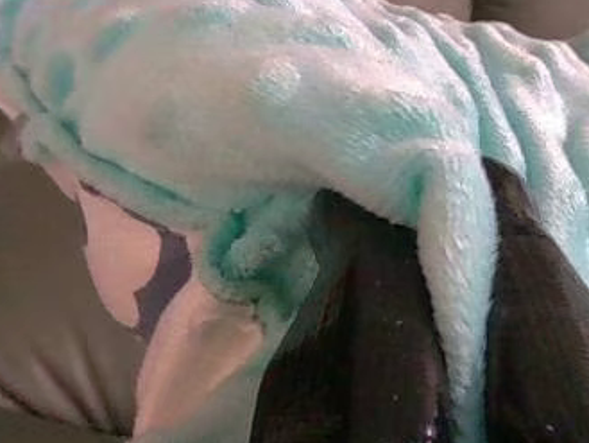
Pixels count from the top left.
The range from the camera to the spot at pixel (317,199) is 9.2 centimeters.
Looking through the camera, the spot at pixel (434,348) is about 6.6 centimeters away.
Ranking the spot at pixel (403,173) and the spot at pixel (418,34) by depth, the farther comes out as the spot at pixel (418,34).
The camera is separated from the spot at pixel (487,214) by 7.3 centimeters.
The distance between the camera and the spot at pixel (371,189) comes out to 7.9 centimeters.
